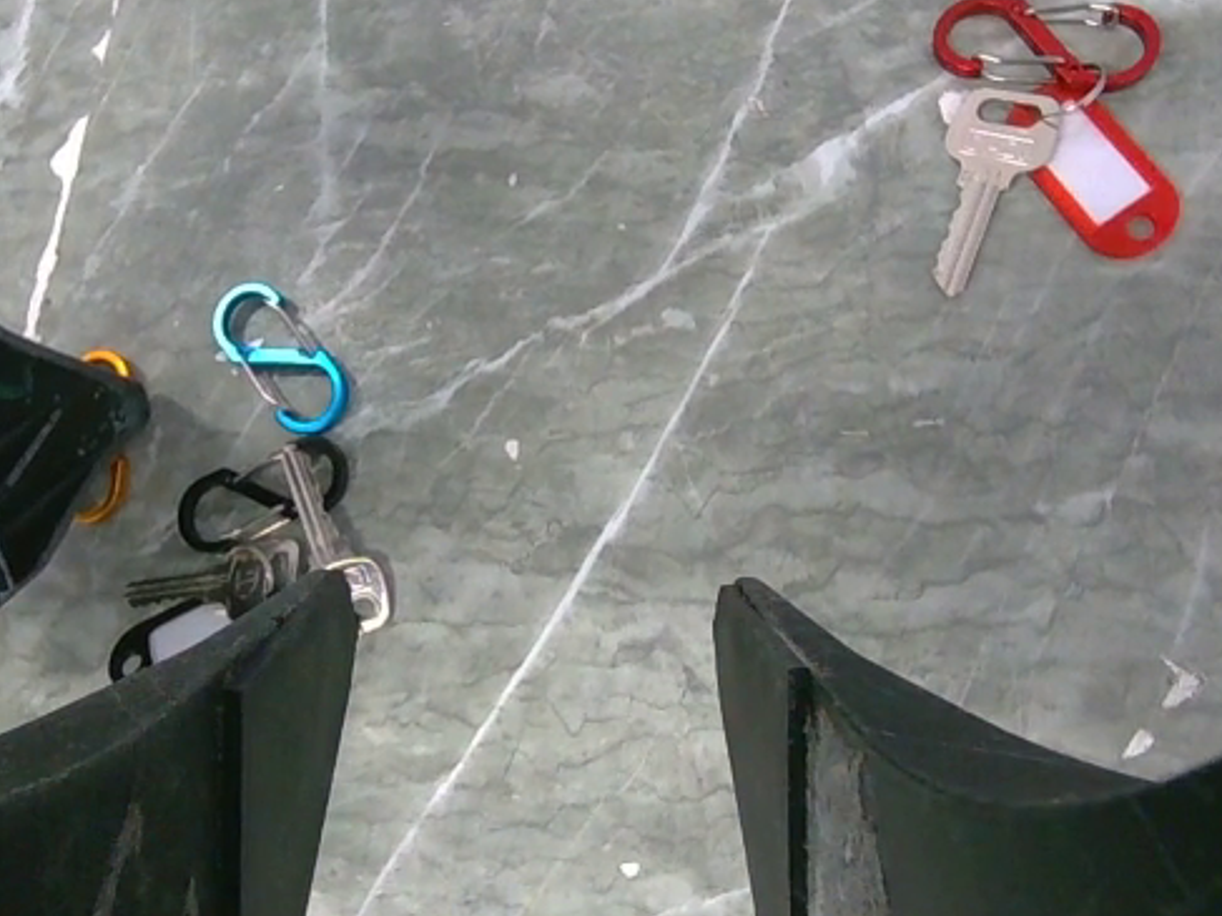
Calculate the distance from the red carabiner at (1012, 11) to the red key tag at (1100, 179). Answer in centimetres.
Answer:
4.9
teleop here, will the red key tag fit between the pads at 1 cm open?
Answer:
nope
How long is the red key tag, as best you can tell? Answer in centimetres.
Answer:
3.5
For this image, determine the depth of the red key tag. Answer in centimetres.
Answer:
23.3
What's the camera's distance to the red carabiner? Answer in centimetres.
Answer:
24.4
